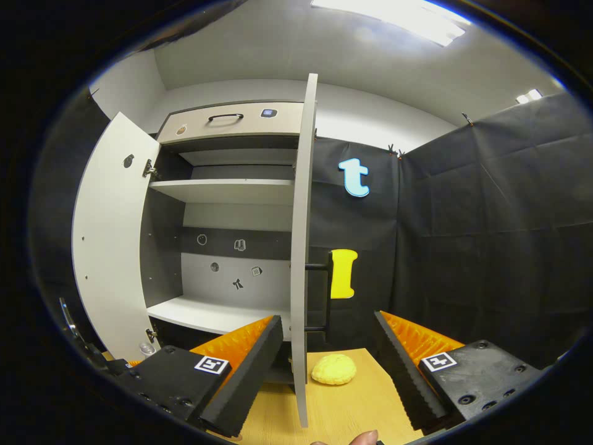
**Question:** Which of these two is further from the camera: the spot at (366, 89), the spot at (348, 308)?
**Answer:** spot at (366, 89)

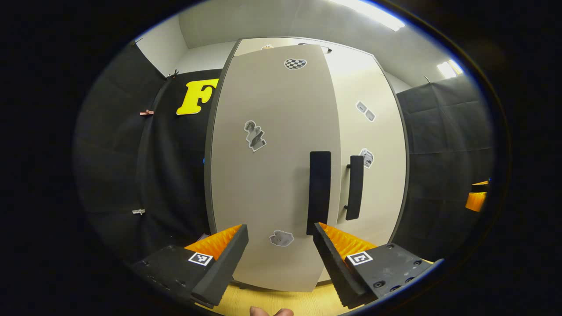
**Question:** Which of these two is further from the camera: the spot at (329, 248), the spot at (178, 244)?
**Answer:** spot at (178, 244)

